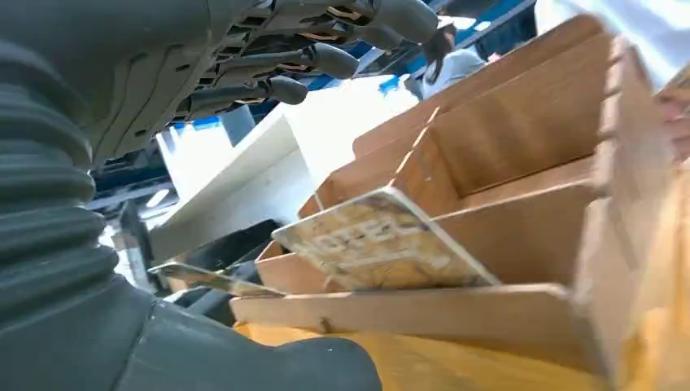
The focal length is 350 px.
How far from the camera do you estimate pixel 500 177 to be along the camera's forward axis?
0.631 ft

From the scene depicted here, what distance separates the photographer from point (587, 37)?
165 millimetres

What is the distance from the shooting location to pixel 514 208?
9.2 cm

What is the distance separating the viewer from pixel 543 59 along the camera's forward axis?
0.18 metres

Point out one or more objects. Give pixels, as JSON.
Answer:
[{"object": "printed card", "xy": [382, 243]}]

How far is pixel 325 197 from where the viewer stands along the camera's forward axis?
271 mm

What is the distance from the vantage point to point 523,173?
0.18 metres

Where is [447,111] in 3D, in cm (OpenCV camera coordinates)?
(6.4, -5.4, 21.8)

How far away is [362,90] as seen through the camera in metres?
0.57

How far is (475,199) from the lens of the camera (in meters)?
0.20
